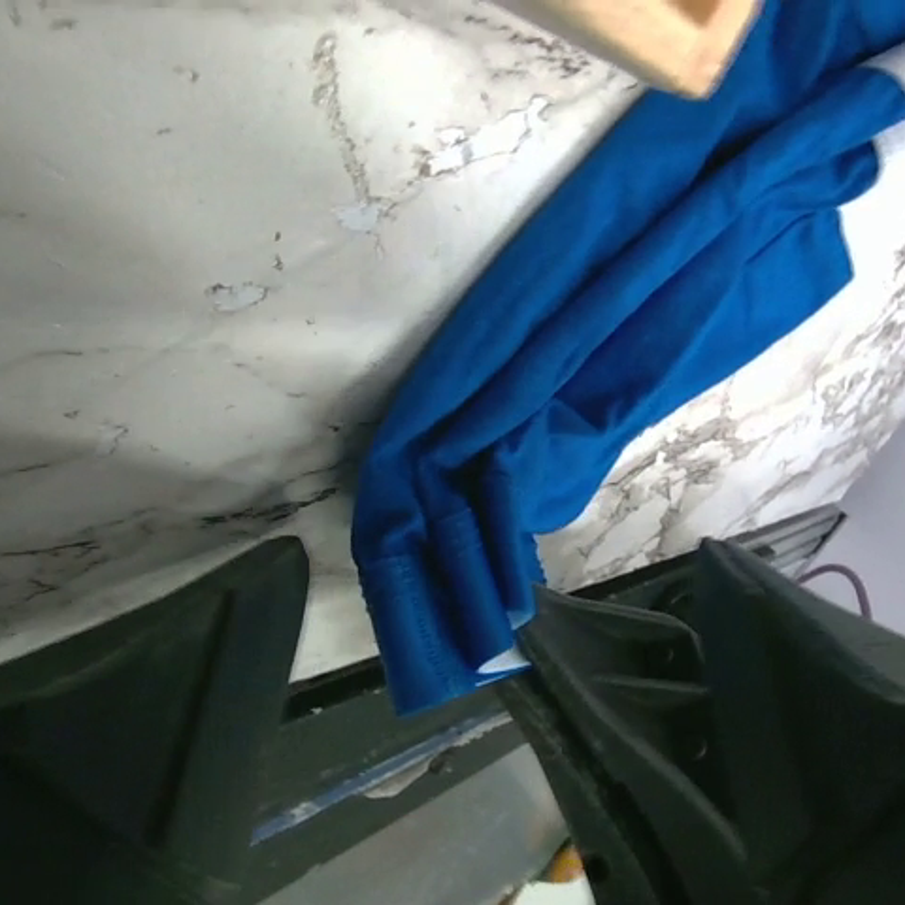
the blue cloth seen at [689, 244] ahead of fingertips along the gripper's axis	6.0 cm
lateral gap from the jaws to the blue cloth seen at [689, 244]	right 4.2 cm
